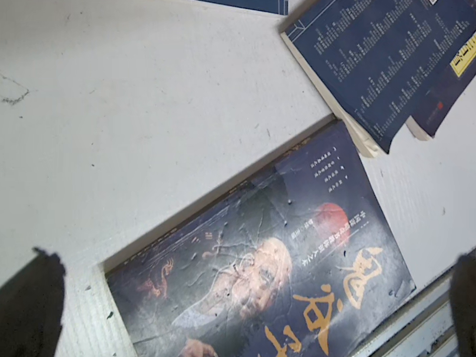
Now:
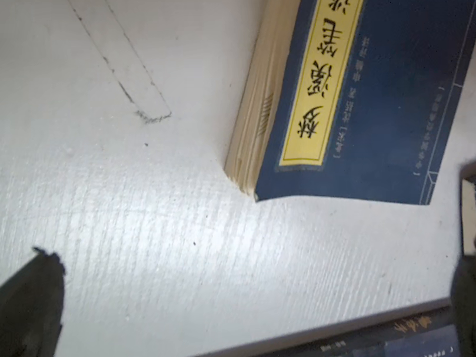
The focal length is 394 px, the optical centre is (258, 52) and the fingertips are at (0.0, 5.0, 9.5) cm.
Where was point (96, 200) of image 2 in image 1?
[3, 168]
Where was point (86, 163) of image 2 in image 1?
out of view
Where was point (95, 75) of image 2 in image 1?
out of view
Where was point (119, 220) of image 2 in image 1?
[27, 173]
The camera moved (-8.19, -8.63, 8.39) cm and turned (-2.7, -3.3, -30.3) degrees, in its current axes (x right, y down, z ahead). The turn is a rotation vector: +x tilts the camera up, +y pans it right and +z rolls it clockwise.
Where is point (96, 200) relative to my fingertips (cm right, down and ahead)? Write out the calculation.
In image 1: (3, 168)
Lens distortion: small
Without the rotation = (3, 168) rotated by (2.7, 3.3, 30.3) degrees = (17, 13)
Disparity in y = 13 - 200 = -187 px
Pixels from centre = 13 - 52 = -39 px
Depth = (focal length * move down - pixels from centre * move ahead) / disparity = (394 * (-8.63) - (-39) * 8.39) / (-187) = (-3400.22 - (-327.21)) / (-187) = -3073.01 / (-187) = 16.4 cm
Right of the camera ~ -6.8 cm
Down from the camera ~ 5.8 cm
From the fingertips = (right, down, depth) - fingertips = (-6.8, 5.8, 16.4) - (0.0, 5.0, 9.5) = (-6.8, 0.8, 6.9) cm
If I closed now, would that point be between the fingertips? no
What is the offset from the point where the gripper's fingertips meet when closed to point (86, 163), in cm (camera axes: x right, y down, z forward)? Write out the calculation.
In image 1: out of view, so can't triangulate
Depth ~ 16.1 cm
Right of the camera ~ -7.0 cm
Down from the camera ~ 4.3 cm
From the fingertips = (right, down, depth) - fingertips = (-7.0, 4.3, 16.1) - (0.0, 5.0, 9.5) = (-7.0, -0.7, 6.6) cm
If I closed now, would that point be between the fingertips? no
